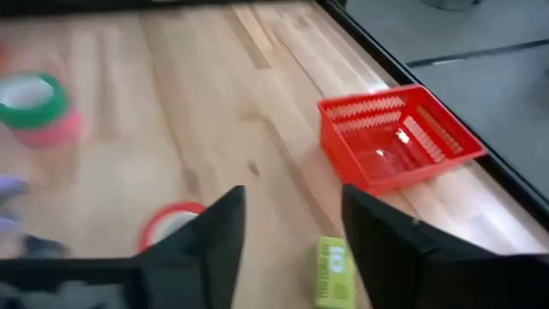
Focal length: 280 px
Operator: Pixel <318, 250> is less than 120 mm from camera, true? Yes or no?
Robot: No.
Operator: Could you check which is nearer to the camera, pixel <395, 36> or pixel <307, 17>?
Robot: Pixel <307, 17>.
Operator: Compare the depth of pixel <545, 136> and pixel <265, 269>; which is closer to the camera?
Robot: Pixel <265, 269>.
